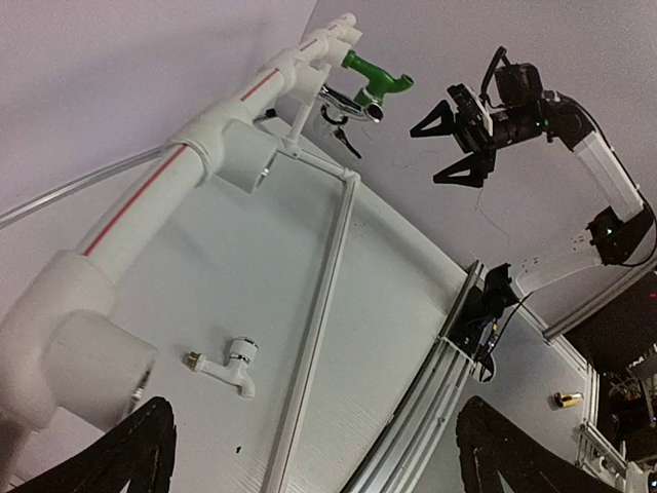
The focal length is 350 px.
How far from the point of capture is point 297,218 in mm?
755

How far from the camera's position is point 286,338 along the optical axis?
1.845 feet

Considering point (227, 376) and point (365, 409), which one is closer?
point (227, 376)

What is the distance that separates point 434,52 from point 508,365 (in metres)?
0.741

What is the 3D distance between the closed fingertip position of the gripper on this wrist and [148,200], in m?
0.119

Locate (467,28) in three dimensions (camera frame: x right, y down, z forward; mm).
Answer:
(325, -465, 623)

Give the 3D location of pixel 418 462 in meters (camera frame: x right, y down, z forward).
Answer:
(0.162, 0.364, 0.479)

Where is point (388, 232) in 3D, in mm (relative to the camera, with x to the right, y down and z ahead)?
(169, -19, 844)

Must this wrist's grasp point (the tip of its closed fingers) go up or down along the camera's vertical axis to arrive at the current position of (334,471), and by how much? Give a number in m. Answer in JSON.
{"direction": "down", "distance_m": 0.290}

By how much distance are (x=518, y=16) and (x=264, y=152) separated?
70.0cm

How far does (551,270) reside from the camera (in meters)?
0.570

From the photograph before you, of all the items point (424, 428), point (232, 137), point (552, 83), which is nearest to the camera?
point (232, 137)

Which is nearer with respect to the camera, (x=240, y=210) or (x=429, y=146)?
(x=240, y=210)

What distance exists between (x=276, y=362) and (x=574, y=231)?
718 mm

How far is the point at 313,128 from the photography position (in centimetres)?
98.0

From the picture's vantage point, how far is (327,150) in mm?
987

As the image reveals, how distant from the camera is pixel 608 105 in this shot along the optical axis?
1.680 ft

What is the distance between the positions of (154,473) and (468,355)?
28.08 inches

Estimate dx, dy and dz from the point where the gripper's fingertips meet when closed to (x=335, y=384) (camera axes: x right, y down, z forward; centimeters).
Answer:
(2.6, 18.3, 44.5)

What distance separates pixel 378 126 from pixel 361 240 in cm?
31.5

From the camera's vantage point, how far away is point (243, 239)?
65.9 cm

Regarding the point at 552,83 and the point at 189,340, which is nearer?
the point at 189,340

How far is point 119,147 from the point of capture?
64.9 cm

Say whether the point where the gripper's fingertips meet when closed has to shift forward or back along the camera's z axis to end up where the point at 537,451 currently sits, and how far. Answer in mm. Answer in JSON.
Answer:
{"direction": "back", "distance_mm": 35}

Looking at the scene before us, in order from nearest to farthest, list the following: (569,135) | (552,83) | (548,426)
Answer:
(569,135) → (552,83) → (548,426)

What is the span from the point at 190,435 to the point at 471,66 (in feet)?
2.853

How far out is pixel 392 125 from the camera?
84.8cm
